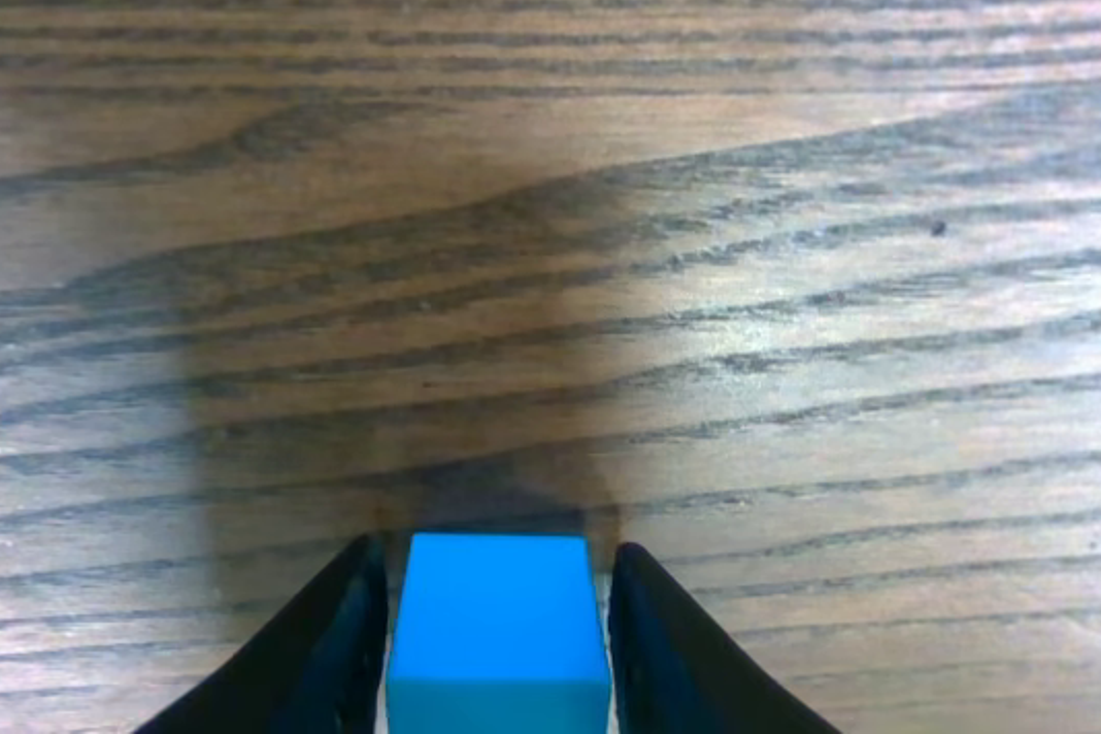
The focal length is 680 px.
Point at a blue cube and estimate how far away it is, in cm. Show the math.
Location: (499, 654)
Endpoints: (394, 634), (601, 634)
Size in the image = 601 - 394 = 207 px
True size: about 2.5 cm
Distance from the camera = focal length * true size / size in the image = 680 * 2.5 / 207 = 8.2 cm
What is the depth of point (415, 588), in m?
0.09
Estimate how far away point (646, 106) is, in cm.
7.7
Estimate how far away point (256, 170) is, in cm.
7.9
